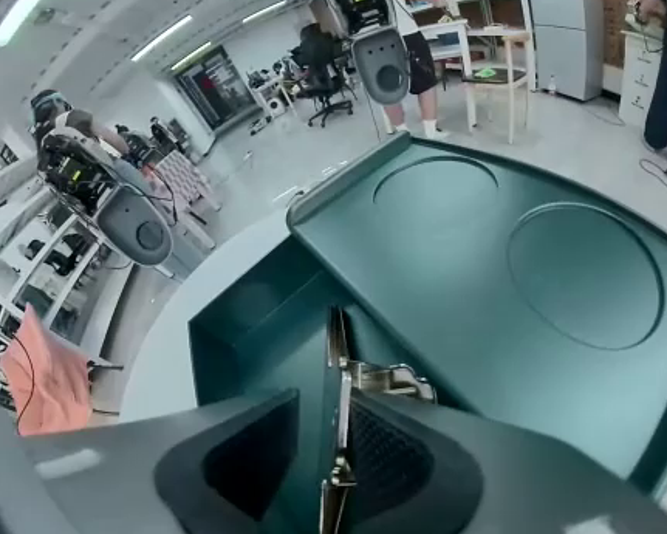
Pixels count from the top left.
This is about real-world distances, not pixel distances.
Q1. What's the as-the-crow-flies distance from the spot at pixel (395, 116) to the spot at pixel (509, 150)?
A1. 0.80 m

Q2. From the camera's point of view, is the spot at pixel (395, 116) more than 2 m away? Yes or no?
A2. No

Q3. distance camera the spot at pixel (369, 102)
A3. 2.66 m

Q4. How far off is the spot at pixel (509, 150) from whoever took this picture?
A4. 1.20 m

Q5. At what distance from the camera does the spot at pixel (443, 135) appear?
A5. 1.47 m

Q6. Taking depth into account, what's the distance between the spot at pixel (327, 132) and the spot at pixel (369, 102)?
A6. 0.80 m

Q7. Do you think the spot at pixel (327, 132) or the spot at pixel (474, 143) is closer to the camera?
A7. The spot at pixel (474, 143)

